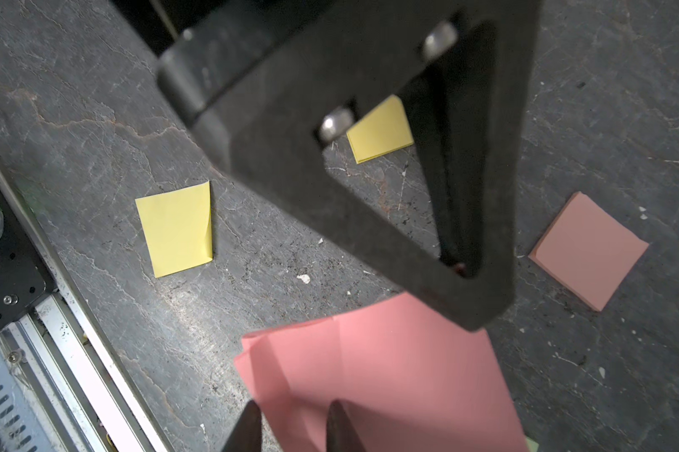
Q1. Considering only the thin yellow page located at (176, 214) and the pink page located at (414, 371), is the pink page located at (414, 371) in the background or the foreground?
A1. The foreground.

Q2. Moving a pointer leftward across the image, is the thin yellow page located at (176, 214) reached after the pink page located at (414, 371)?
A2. Yes.

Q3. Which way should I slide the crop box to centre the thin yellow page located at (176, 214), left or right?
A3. Left.

